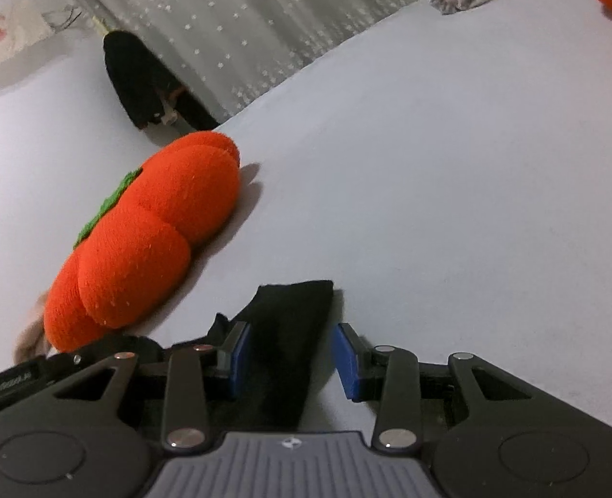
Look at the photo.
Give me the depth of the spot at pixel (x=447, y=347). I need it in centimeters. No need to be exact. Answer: Looks like 13 cm.
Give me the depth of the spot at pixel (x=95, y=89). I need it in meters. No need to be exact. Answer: Maybe 2.05 m.
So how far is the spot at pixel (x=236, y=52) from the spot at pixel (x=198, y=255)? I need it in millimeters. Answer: Looks like 2140 mm.
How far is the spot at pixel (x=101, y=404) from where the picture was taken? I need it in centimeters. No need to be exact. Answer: Looks like 6 cm.
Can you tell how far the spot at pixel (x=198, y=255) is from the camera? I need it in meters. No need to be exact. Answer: Looks like 0.39 m.
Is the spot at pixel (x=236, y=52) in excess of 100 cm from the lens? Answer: Yes
